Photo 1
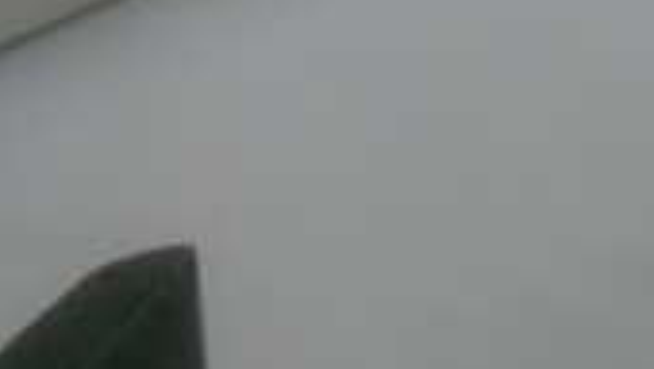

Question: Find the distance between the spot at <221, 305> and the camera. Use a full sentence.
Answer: The distance from the camera to the spot at <221, 305> comes out to 250 millimeters.

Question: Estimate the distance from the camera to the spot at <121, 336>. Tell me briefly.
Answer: The spot at <121, 336> is at a depth of 79 millimeters.

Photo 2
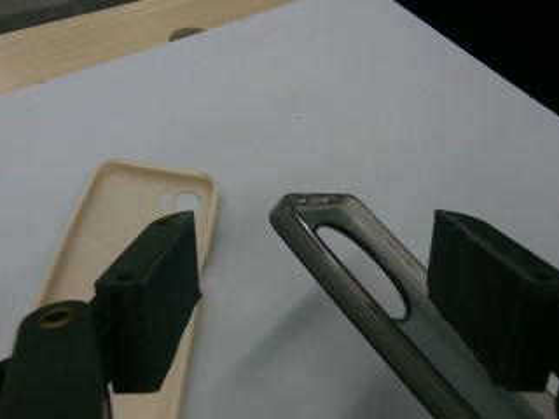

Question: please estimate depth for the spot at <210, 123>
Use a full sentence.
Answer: Along the camera's viewing axis, the spot at <210, 123> is 298 millimeters out.

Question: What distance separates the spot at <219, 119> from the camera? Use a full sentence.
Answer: By my estimate, the spot at <219, 119> is 302 millimeters from the camera.

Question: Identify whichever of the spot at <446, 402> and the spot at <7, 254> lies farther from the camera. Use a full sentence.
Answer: Given the spot at <446, 402> and the spot at <7, 254>, the farther one from the lens is the spot at <7, 254>.

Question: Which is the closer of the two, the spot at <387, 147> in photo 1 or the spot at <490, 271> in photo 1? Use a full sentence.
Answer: Between the spot at <387, 147> in photo 1 and the spot at <490, 271> in photo 1, the one that comes first in depth is the spot at <490, 271> in photo 1.

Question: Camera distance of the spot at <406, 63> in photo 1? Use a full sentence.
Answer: The z-distance from the camera to the spot at <406, 63> in photo 1 is 312 millimeters.

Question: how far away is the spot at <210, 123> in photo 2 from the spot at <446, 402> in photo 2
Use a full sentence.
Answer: The distance of the spot at <446, 402> in photo 2 from the spot at <210, 123> in photo 2 is about 247 millimeters.

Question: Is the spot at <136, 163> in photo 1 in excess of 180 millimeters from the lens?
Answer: yes

